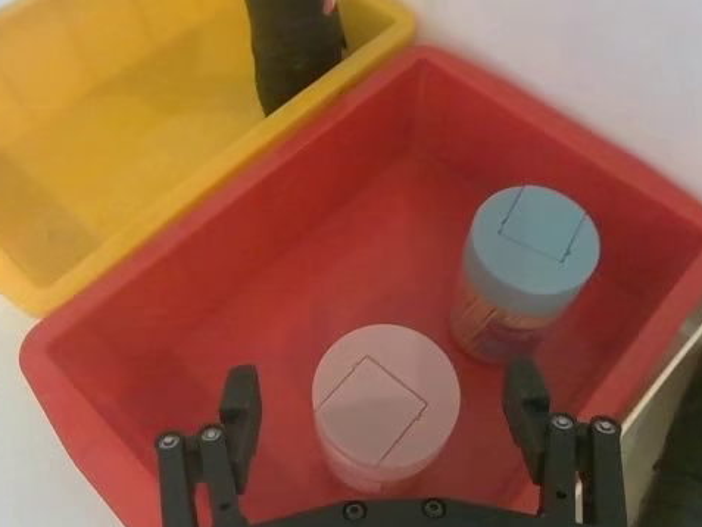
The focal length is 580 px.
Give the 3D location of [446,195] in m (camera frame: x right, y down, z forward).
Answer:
(0.054, -0.039, 0.329)

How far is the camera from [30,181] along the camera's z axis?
0.340m

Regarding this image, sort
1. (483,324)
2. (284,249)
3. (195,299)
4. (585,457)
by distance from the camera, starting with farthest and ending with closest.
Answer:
(284,249) → (195,299) → (483,324) → (585,457)

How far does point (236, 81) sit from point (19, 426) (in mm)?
235

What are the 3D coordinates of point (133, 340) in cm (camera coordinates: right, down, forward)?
(-9.7, 3.4, 25.8)

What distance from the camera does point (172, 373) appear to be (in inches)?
11.05

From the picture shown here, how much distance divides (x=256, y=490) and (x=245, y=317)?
0.084m

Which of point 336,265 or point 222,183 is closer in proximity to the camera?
point 222,183

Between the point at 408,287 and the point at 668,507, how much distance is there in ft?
0.487

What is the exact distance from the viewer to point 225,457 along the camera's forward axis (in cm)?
14.2

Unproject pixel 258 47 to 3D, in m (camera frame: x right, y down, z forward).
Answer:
(-0.047, -0.110, 0.297)

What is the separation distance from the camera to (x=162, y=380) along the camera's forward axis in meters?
0.279

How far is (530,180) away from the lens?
0.295 metres

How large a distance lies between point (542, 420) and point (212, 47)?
13.21 inches

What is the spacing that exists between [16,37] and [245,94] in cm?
12.9

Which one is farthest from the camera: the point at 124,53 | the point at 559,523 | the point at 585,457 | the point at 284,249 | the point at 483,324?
the point at 124,53

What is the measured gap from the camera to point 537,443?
14.6 centimetres

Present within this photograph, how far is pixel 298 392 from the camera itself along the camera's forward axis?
277 mm

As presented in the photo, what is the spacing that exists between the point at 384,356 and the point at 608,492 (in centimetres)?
8.5

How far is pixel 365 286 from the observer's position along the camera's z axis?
30.2 centimetres

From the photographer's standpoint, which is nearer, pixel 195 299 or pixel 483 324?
pixel 483 324

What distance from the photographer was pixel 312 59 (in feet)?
0.980

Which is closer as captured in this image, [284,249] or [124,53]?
[284,249]
